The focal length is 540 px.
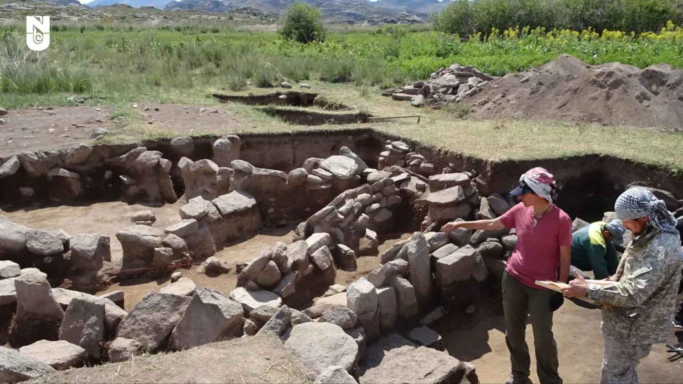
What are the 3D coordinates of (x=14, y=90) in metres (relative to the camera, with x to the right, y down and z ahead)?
(-7.87, -2.45, 13.09)

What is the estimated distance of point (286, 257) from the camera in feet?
19.8

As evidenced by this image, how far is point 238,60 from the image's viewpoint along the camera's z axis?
17094 mm

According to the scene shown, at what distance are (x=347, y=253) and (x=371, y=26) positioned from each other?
2762 inches

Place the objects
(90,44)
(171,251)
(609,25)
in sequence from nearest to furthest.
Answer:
(171,251) < (90,44) < (609,25)

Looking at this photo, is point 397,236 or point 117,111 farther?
point 117,111

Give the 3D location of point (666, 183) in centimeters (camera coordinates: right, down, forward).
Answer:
(453, -12, 759)

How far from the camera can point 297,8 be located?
30.8 meters

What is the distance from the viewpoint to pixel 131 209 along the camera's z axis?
341 inches

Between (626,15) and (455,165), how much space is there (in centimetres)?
2621

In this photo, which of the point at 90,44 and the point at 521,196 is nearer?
the point at 521,196

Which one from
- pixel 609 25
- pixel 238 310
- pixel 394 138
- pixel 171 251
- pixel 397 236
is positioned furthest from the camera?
pixel 609 25

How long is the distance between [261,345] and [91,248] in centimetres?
328

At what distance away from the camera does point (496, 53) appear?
1950cm

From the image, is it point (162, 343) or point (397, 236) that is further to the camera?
point (397, 236)

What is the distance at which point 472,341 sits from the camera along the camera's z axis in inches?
228

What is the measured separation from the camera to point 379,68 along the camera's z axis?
18.1 metres

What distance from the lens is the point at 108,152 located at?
30.4 feet

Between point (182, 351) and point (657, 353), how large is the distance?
4.43 metres

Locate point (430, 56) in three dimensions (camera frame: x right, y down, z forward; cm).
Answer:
(335, -510, 2052)

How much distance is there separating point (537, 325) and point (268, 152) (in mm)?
6729

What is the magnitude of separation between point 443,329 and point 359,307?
1427mm

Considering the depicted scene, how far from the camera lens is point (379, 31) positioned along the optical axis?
1704 inches
